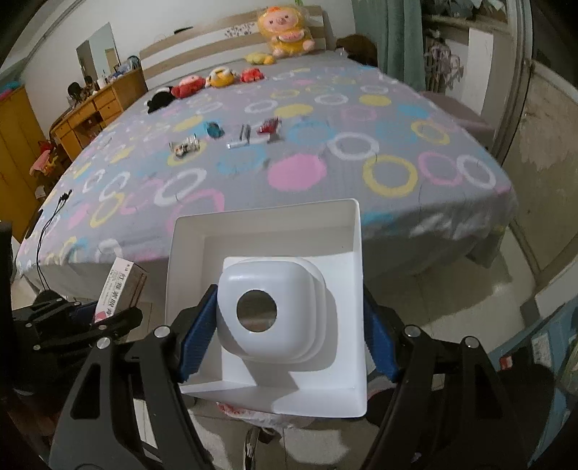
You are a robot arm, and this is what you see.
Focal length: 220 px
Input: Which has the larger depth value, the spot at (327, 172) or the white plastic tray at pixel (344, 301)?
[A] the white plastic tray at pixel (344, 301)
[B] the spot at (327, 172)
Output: [B] the spot at (327, 172)
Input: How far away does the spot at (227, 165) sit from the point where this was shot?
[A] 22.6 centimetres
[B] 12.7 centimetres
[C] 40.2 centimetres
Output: [C] 40.2 centimetres
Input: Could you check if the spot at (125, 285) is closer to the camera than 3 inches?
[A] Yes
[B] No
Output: [B] No
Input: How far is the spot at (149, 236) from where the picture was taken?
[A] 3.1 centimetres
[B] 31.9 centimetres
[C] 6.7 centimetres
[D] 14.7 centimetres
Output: [B] 31.9 centimetres
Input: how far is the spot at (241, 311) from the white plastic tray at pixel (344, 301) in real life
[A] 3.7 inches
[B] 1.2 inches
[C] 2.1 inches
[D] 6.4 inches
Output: [C] 2.1 inches
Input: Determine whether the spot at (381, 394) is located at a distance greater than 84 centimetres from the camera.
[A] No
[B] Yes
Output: [A] No
